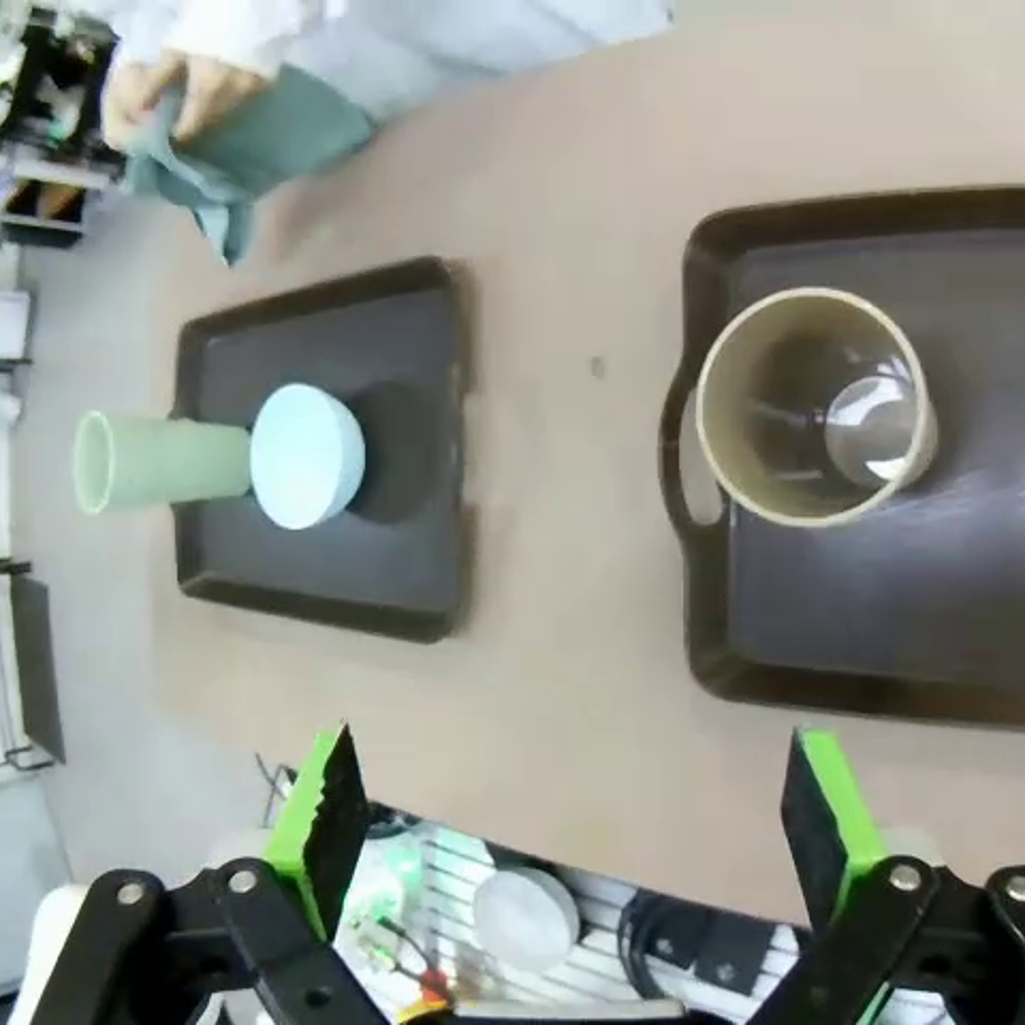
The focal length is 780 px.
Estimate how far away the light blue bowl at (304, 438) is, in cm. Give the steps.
Actual size ≈ 11.1 cm
Edge pixels: (307, 385), (307, 528)
Size in the image = 528 − 385 = 143 px
Distance = focal length × actual size / size in the image = 780 × 11.1 / 143 = 60.5 cm
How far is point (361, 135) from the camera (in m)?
0.588
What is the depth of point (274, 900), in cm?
9.1
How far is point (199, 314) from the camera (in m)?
0.752
